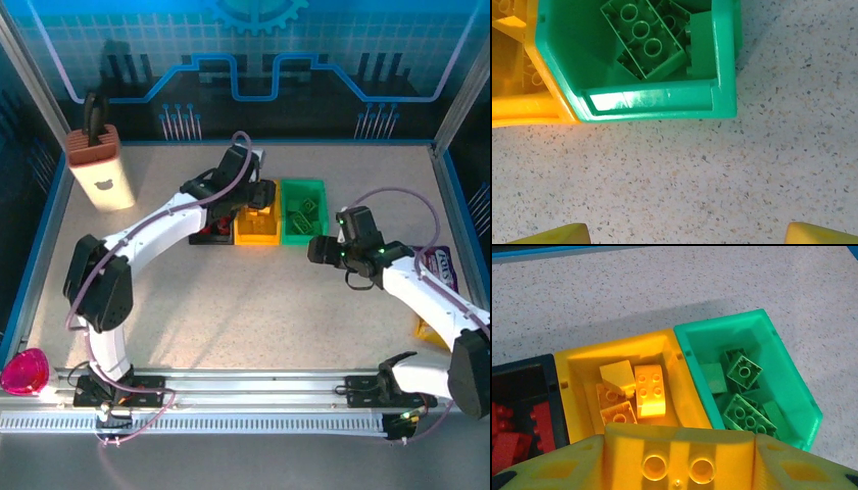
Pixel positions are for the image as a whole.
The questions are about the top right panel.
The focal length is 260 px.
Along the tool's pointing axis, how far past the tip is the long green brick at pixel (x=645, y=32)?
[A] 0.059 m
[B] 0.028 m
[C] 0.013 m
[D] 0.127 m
D
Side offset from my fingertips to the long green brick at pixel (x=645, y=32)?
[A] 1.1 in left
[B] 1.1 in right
A
